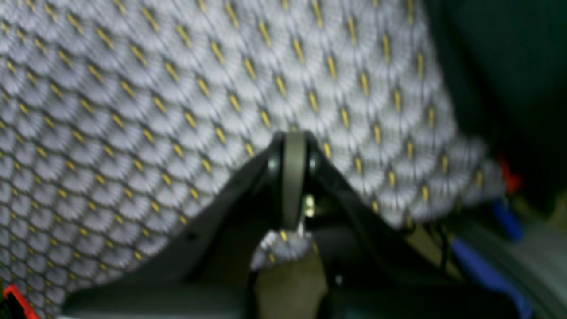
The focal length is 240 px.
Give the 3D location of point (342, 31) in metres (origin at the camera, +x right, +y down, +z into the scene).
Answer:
(0.037, -0.088, 0.161)

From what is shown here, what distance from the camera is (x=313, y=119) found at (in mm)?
177

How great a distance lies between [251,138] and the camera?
0.184 meters

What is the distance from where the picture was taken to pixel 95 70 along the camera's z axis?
0.182 metres

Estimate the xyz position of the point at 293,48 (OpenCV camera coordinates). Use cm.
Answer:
(0.3, -7.9, 16.7)

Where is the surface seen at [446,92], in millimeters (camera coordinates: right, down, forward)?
(109, -48, 165)

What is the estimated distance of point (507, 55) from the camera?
0.145m

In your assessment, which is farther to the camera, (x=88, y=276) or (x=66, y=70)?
(x=88, y=276)

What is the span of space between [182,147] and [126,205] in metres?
0.076

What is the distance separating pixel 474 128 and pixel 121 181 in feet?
0.909

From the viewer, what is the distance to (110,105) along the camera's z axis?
0.188 m

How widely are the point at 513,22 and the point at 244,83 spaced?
171 millimetres

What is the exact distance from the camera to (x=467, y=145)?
0.561 ft

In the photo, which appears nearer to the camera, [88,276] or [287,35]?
[287,35]

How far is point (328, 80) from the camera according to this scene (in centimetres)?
17.0

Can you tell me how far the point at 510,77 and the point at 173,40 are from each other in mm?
226

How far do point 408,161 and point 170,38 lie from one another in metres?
0.195

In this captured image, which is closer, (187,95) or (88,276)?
(187,95)

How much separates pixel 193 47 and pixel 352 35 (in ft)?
0.366

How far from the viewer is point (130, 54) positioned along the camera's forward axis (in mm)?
177

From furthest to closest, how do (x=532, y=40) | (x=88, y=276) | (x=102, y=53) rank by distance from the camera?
(x=88, y=276) → (x=102, y=53) → (x=532, y=40)

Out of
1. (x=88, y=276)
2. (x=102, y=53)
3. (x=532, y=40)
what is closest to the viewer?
(x=532, y=40)

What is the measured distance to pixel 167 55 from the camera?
17.5 cm
